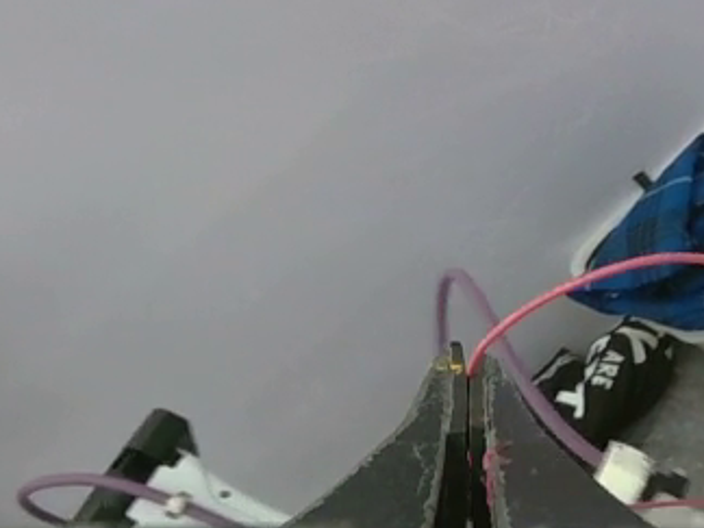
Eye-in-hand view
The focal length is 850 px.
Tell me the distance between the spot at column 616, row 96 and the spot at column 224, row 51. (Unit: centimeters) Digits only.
42.3
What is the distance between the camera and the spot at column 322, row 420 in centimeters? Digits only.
92.2
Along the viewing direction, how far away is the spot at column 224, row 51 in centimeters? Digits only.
78.0
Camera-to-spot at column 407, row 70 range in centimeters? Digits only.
83.3
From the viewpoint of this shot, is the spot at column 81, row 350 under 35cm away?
nope
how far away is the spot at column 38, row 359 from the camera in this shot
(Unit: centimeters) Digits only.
81.8
